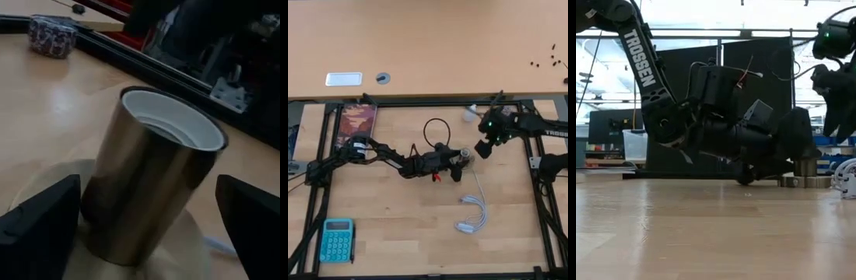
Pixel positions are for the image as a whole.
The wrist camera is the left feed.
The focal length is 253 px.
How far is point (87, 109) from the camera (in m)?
0.243
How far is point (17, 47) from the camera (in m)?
0.325
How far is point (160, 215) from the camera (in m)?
0.100
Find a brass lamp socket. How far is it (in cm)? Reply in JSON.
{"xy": [146, 187], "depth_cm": 9.3}
